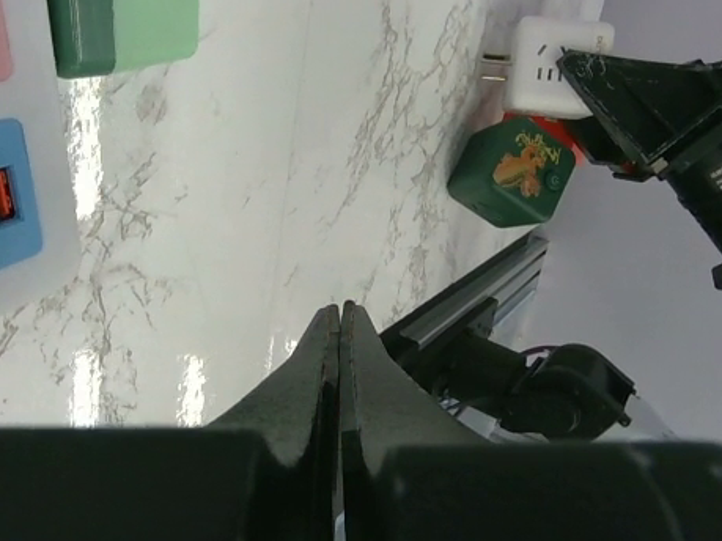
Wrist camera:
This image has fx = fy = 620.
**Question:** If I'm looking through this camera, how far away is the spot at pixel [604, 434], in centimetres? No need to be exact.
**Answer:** 49 cm

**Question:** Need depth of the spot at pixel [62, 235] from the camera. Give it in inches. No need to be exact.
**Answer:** 6 in

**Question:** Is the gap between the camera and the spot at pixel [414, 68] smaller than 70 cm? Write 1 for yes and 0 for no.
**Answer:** 1

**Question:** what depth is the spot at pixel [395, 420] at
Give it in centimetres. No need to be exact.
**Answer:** 8 cm

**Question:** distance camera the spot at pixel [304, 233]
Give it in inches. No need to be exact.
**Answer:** 12 in

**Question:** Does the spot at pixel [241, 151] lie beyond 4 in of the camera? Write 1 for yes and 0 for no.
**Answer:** 1

